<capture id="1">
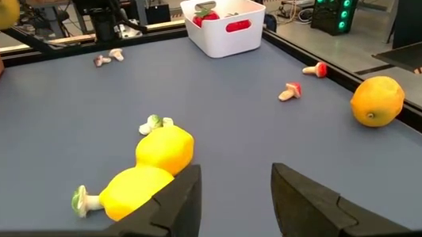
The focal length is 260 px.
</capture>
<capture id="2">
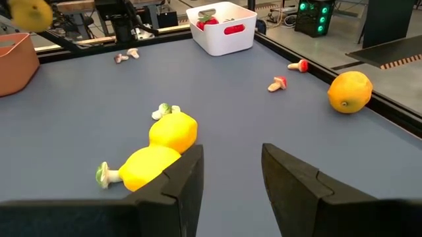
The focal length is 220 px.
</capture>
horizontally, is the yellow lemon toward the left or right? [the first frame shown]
Right
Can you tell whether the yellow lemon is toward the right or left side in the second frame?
Right
